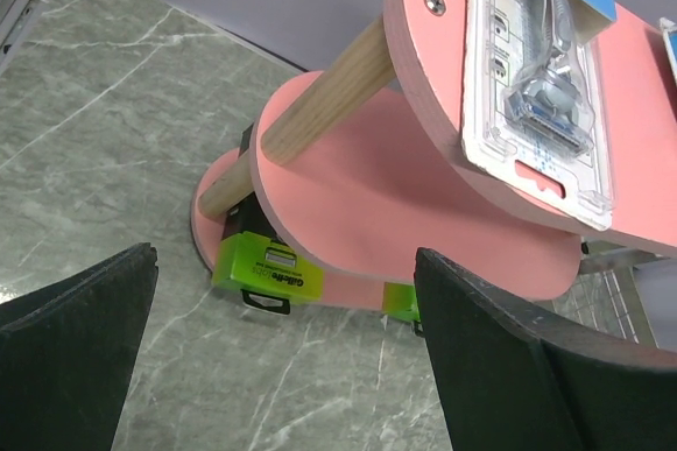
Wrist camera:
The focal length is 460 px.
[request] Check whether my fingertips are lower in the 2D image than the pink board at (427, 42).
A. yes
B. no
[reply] A
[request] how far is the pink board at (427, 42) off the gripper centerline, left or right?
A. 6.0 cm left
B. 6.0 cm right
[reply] B
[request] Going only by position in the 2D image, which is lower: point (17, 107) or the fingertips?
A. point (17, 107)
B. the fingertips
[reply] B
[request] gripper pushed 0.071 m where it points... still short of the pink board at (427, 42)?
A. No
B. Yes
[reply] B
